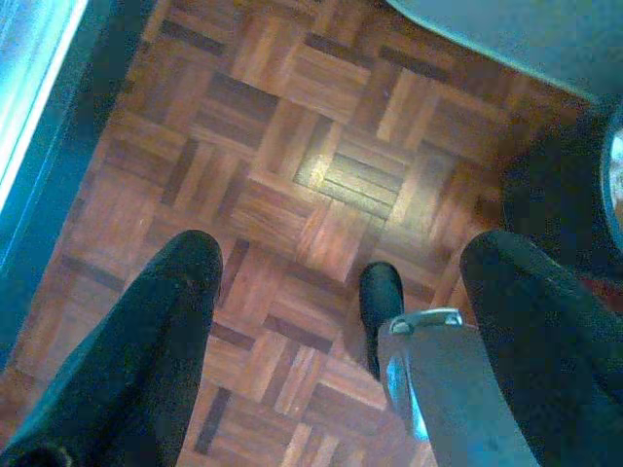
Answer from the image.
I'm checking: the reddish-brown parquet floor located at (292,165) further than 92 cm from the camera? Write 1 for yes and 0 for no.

0

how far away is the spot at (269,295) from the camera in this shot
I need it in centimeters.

~68.7 cm

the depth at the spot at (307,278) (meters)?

~0.684 m

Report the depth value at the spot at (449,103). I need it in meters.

~0.672 m

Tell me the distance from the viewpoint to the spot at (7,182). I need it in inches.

~17.8 in

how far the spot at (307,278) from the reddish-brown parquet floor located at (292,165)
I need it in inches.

~7.7 in

